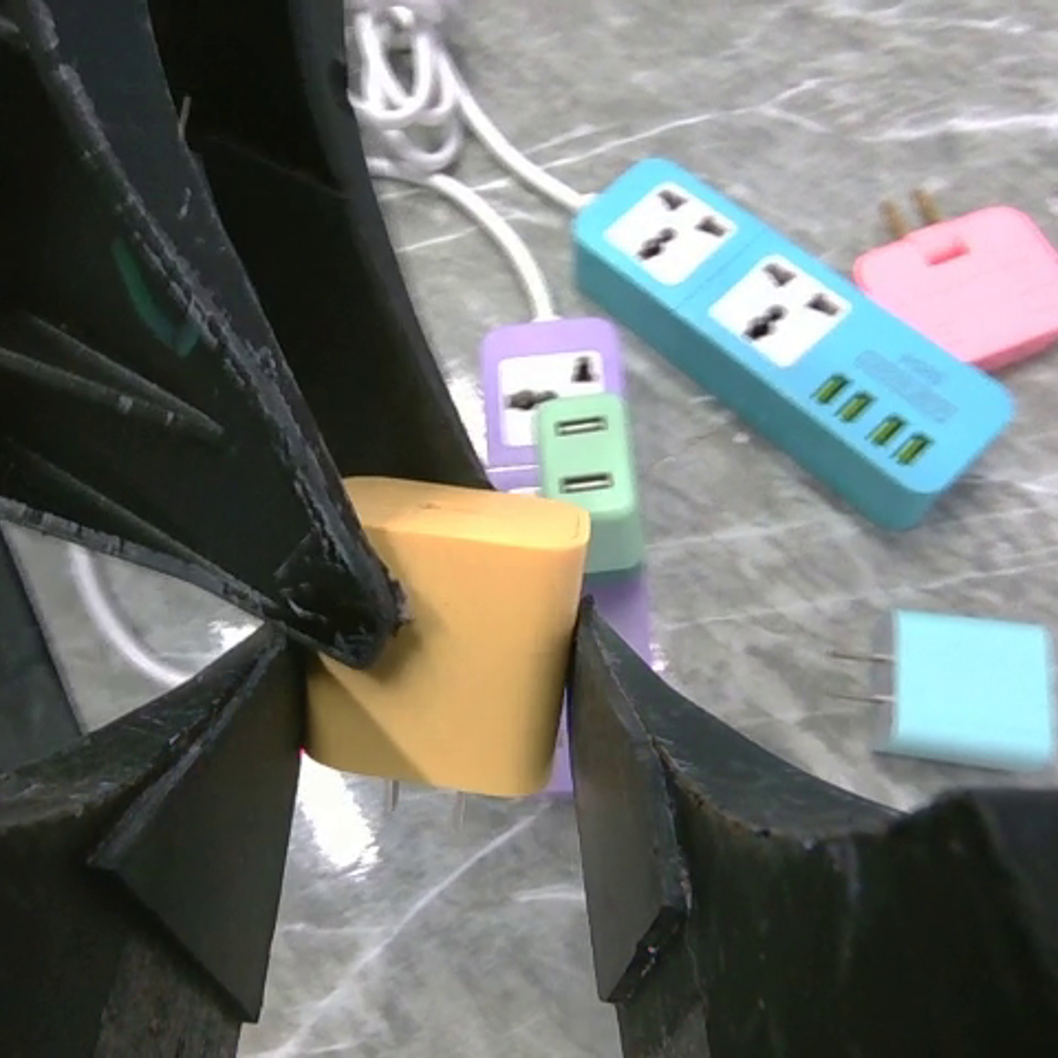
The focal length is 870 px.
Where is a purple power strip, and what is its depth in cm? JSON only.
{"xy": [543, 364], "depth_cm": 29.8}
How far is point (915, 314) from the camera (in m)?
0.301
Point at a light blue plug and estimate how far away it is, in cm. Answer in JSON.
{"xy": [968, 688], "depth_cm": 24.5}
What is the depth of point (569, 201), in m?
0.351
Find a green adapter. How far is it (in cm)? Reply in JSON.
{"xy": [587, 452], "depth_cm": 23.3}
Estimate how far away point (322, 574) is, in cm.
11.6
